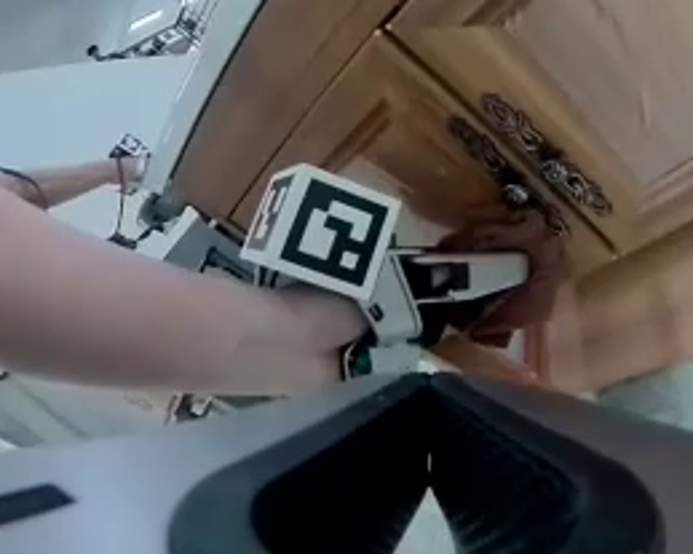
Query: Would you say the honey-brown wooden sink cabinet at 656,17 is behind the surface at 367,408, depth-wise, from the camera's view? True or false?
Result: true
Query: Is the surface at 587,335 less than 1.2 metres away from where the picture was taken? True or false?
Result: true
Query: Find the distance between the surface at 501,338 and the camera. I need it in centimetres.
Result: Maybe 31.9 centimetres.
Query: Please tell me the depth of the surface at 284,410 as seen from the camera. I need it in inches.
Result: It's 3.8 inches away.
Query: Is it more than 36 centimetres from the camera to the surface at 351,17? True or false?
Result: false
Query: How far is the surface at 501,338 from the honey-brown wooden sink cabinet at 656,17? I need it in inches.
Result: roughly 10.4 inches
